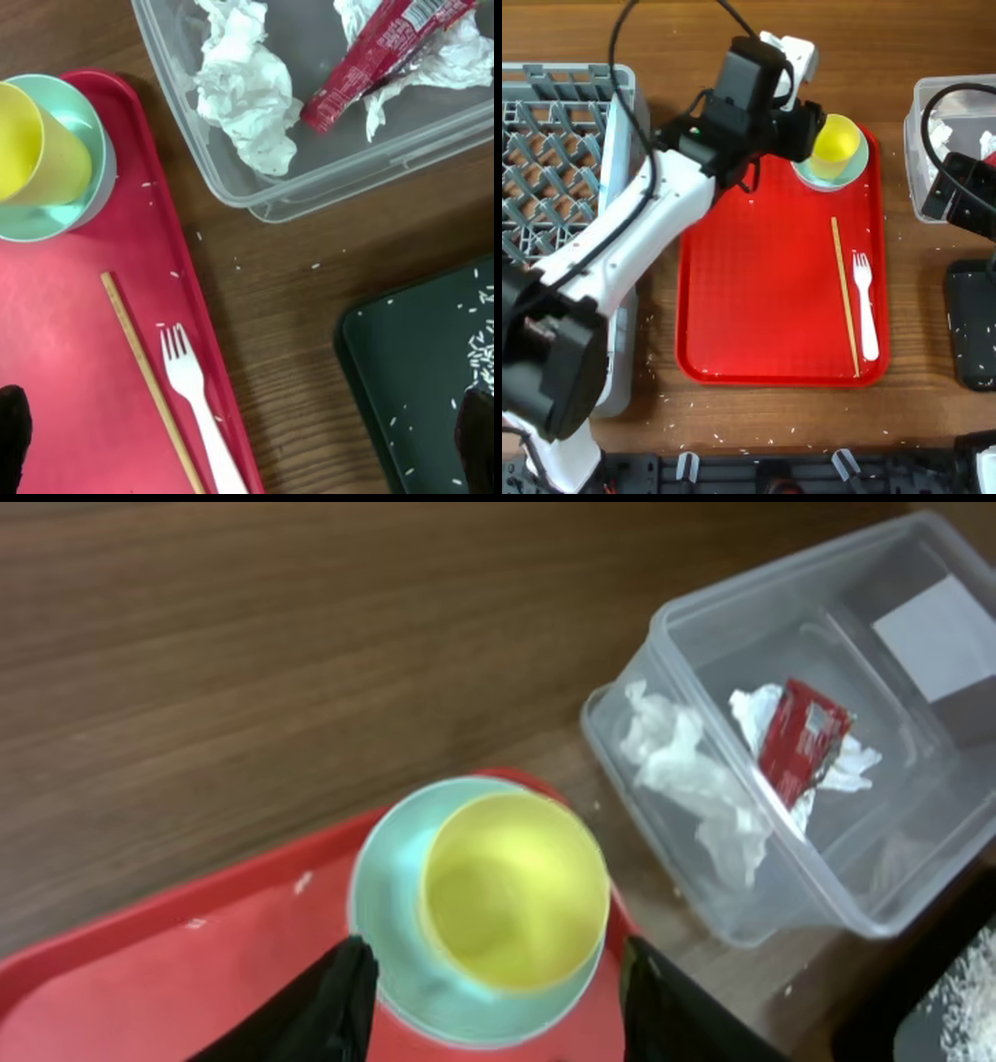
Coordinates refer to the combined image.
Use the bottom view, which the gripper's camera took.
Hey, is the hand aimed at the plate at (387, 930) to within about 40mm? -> no
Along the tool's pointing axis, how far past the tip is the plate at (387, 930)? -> around 9.7cm
